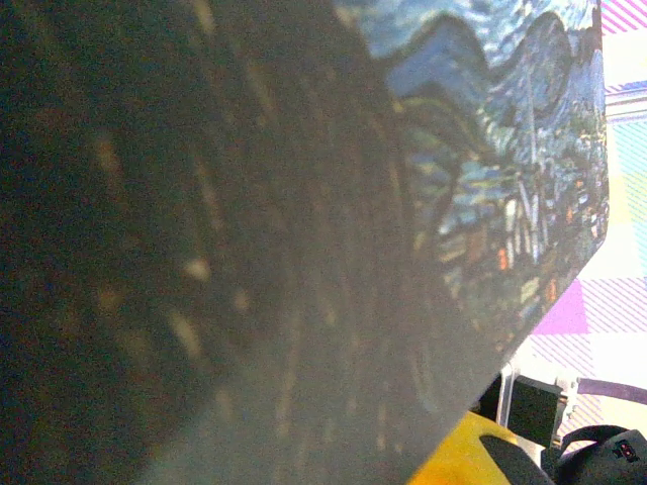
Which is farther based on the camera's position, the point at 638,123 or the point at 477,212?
the point at 638,123

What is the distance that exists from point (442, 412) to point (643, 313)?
74.1 cm

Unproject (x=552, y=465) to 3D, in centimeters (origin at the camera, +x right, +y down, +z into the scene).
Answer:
(12.5, 11.8, 20.9)

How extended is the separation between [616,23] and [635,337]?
457 millimetres

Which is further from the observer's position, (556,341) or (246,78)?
(556,341)

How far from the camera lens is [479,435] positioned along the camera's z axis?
62mm

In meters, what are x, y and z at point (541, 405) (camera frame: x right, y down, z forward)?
(0.087, 0.063, 0.152)

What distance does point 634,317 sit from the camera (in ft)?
2.02

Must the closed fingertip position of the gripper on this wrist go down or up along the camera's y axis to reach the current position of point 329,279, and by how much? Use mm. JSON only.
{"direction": "up", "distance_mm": 31}

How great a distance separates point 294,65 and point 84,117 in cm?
2.3

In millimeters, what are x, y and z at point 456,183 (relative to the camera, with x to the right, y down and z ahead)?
(22, -9, 62)

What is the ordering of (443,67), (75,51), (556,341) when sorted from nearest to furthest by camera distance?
(75,51) → (443,67) → (556,341)

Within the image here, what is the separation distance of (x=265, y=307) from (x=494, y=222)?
47 mm

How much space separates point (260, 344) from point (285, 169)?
19mm

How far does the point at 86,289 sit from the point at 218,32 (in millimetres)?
28

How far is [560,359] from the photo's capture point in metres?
0.63

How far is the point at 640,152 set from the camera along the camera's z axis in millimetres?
665

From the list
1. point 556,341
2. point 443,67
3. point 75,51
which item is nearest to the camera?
point 75,51

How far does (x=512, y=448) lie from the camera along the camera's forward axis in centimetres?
6.0

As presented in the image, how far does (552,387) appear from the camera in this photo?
15.5cm

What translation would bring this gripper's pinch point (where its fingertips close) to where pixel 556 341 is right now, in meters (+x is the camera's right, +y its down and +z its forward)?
(0.387, 0.123, 0.545)

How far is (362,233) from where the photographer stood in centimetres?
5.1

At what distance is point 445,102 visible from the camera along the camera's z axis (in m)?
0.06

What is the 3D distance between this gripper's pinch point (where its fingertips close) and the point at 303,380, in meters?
0.05

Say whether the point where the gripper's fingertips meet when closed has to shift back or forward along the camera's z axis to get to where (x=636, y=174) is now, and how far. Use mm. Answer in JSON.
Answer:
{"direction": "forward", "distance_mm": 567}

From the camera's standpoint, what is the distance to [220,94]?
4.0cm

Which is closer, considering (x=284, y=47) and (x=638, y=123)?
(x=284, y=47)
